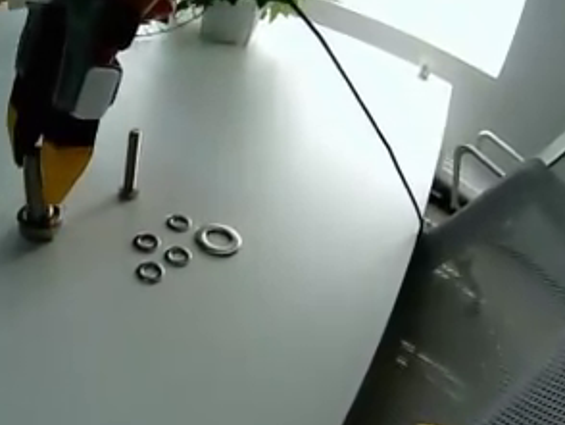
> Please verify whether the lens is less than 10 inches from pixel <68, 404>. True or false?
True.
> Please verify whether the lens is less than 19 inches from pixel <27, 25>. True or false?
True.
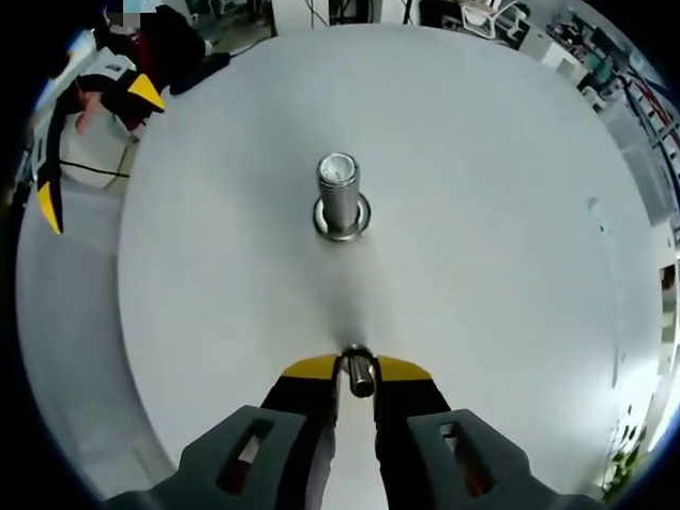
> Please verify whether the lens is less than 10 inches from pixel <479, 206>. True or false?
True.
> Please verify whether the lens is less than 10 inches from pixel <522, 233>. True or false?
True.
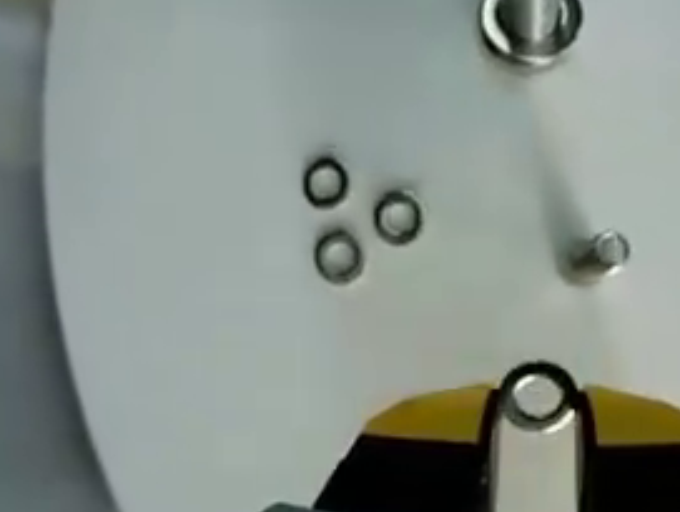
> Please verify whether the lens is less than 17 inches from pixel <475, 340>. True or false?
True.
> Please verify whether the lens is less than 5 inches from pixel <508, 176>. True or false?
False.
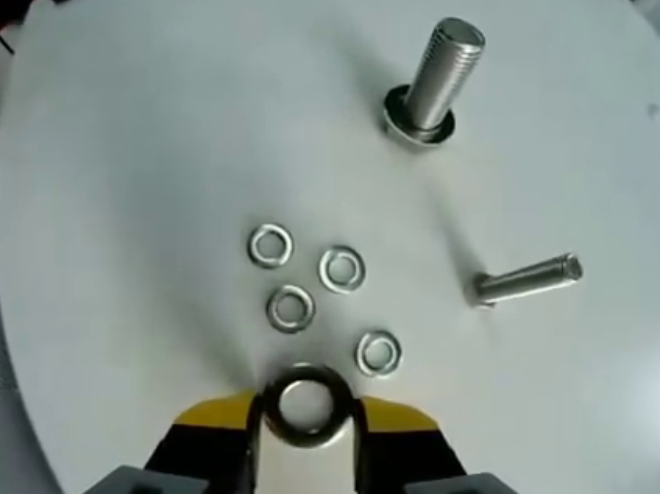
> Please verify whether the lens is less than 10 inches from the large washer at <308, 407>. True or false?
True.
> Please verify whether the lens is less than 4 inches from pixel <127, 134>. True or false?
False.
